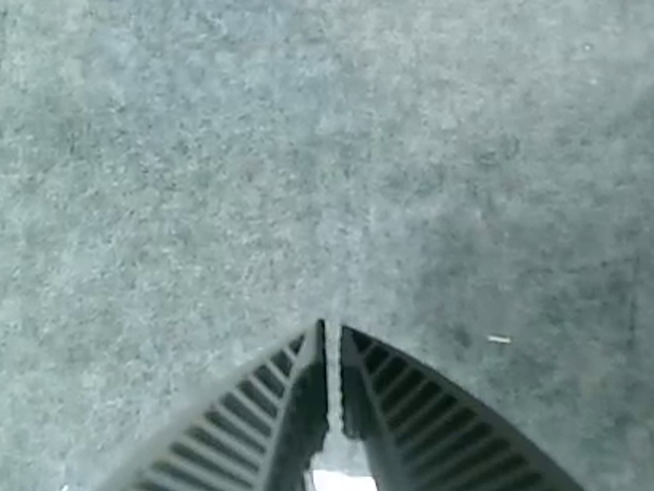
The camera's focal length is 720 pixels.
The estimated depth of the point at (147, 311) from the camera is 0.182 meters.
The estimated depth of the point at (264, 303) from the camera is 0.172 meters.
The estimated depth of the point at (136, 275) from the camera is 0.184 meters.
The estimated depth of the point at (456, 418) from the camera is 0.102 meters.
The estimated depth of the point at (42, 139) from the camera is 0.197 meters.
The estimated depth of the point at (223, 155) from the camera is 0.178 meters.
